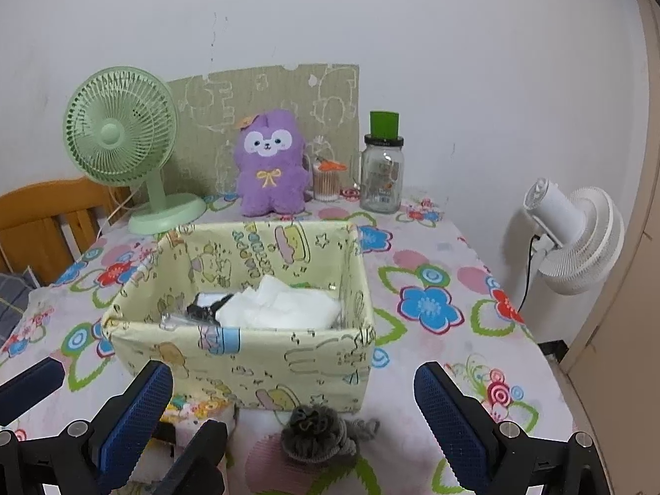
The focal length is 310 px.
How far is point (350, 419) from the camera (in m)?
0.226
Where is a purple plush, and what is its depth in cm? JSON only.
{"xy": [269, 162], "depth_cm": 51.9}
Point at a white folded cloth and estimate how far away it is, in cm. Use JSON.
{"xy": [279, 308], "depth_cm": 24.9}
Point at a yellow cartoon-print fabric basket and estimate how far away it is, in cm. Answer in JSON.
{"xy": [245, 360], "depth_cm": 19.2}
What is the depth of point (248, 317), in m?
0.238
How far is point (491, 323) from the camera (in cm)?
29.4
